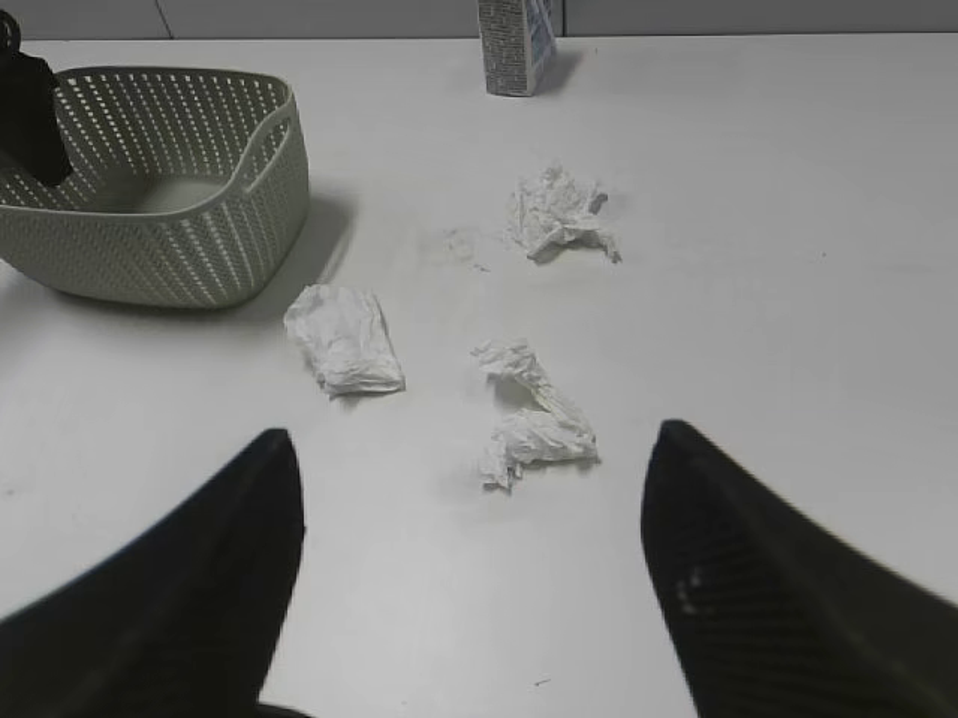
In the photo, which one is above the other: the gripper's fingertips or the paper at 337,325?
the paper at 337,325
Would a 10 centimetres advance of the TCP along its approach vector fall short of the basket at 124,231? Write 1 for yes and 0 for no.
1
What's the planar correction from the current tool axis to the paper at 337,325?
7.4 centimetres left; 9.8 centimetres down
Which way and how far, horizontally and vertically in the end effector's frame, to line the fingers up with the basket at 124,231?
18.3 centimetres left; 4.2 centimetres down
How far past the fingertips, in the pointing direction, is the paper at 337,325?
28.8 centimetres
